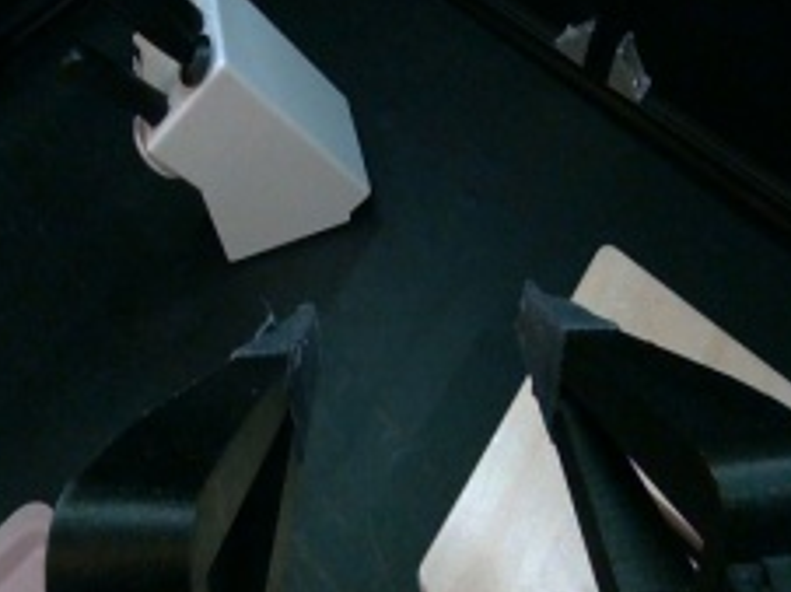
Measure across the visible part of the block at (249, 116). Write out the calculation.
True span ≈ 9.4 cm
Edge pixels: (187, 180), (305, 61)
Span in the image = √((305 − 187)² + (180 − 61)²) = 168 px
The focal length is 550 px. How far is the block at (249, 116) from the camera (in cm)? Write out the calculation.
Distance = focal length × true span ÷ span in the image = 550 × 9.4 ÷ 168 = 30.8 cm
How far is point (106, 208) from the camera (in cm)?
38.1
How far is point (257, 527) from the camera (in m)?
0.110
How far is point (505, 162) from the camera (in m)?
0.382
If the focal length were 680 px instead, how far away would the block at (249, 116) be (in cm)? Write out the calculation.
Distance = focal length × true span ÷ span in the image = 680 × 9.4 ÷ 168 = 38.0 cm
